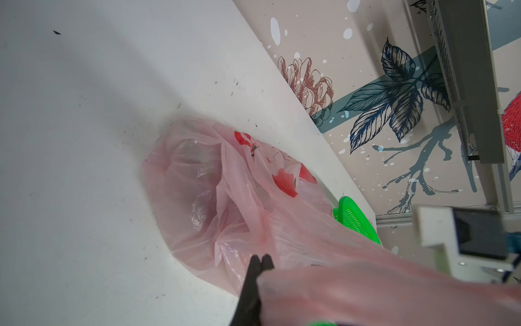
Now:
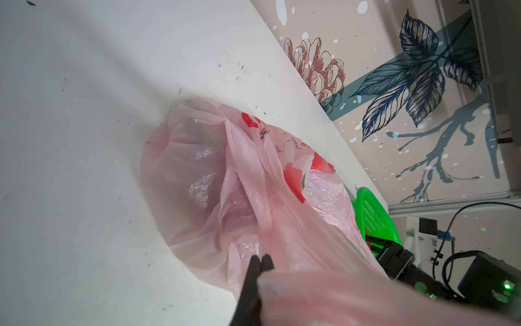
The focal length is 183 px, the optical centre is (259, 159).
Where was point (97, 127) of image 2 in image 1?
[107, 137]
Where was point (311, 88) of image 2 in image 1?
[302, 102]
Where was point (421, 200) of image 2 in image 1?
[406, 211]
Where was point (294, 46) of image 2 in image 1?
[287, 63]
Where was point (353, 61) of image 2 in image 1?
[340, 80]
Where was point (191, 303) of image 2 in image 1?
[181, 294]
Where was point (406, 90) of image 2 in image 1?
[389, 107]
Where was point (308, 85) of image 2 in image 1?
[299, 100]
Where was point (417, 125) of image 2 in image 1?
[400, 140]
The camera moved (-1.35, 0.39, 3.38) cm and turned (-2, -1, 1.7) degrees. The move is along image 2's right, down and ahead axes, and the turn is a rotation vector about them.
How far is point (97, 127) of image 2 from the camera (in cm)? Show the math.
In image 1: (107, 137)
Lens distortion: small
Corrected for the turn = (107, 137) rotated by (2, 1, -1.7) degrees = (111, 135)
Disparity in x = 111 − 97 = 14 px
Pixels from centre = 111 − 259 = -148 px
Depth = (focal length × move right − pixels from centre × move ahead) / disparity = (183 × (-1.35) − (-148) × 3.38) / 14 = (-247.05 − (-500.24)) / 14 = 253.19 / 14 = 18.1 cm
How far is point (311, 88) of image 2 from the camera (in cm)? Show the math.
In image 1: (302, 102)
Lens distortion: small
Corrected for the turn = (302, 102) rotated by (2, 1, -1.7) degrees = (304, 93)
Disparity in x = 304 − 311 = -7 px, too small to triangulate
Depth ≈ 61.2 cm
